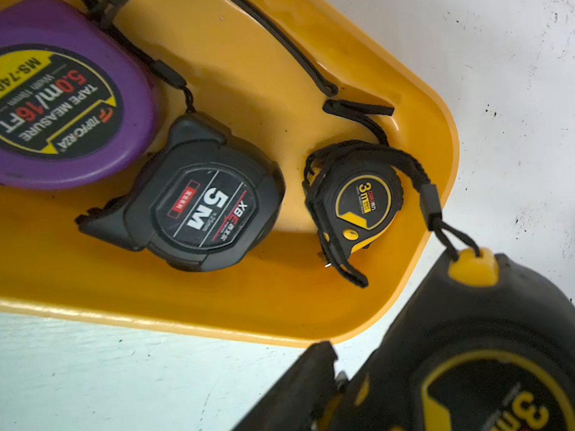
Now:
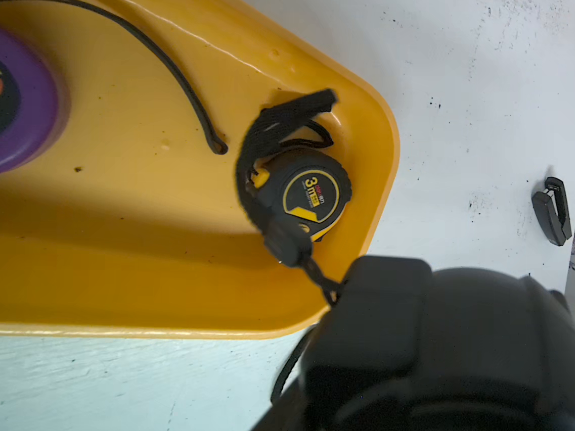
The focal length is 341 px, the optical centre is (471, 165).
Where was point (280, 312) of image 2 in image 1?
[321, 320]
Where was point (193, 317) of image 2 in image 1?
[235, 317]
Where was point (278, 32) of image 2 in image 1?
[345, 28]
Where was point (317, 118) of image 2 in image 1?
[377, 120]
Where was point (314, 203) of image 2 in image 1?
[365, 209]
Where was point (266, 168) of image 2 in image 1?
[322, 168]
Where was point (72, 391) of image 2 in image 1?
[118, 372]
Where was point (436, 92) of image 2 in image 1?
[493, 99]
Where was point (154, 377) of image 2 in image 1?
[194, 367]
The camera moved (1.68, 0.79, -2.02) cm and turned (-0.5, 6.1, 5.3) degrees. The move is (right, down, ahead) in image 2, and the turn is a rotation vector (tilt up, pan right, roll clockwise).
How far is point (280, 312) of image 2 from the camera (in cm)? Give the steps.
In image 1: (321, 320)
Lens distortion: small, but non-square pixels can throw off triangulation
Depth by eye ≈ 22.3 cm
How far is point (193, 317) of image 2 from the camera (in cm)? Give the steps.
In image 1: (235, 317)
Lens distortion: small, but non-square pixels can throw off triangulation
Depth by eye ≈ 18.9 cm
